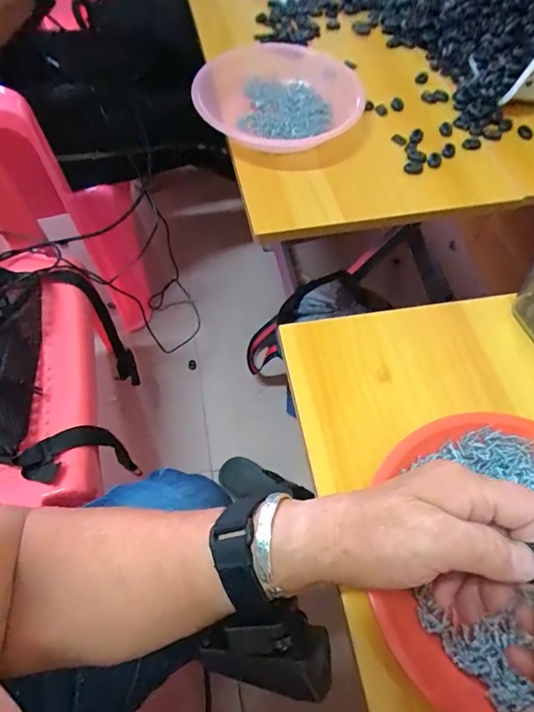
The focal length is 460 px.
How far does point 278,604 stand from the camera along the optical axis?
0.260m

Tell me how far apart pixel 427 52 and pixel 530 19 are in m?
0.124

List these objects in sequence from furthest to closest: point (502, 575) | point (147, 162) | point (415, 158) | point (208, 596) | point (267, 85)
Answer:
1. point (147, 162)
2. point (267, 85)
3. point (415, 158)
4. point (208, 596)
5. point (502, 575)

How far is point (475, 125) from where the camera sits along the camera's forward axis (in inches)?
21.50

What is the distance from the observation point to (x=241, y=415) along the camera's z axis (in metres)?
0.925

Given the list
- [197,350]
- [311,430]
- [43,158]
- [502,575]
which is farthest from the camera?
[197,350]

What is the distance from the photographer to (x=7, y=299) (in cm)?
61.5

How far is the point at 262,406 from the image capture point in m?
0.926

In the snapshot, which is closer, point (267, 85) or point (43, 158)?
point (267, 85)

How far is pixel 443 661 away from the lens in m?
0.275

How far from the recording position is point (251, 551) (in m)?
0.244

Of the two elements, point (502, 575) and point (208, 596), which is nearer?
point (502, 575)

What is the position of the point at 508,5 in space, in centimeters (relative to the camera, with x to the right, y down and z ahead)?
(30.2, -43.8, 57.5)

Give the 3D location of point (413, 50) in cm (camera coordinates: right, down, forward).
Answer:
(19.9, -41.6, 62.7)

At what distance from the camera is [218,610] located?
261 millimetres

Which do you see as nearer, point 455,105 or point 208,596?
point 208,596

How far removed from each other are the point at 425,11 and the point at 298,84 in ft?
0.809

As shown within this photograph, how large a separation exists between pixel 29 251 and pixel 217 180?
2.060ft

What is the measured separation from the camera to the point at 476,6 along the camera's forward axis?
0.609 meters

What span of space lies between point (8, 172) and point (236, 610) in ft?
2.157

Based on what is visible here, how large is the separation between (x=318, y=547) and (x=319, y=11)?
2.416 ft

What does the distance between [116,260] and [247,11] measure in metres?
0.426

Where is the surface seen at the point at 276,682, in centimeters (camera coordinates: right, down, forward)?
(0.5, 17.3, 24.4)
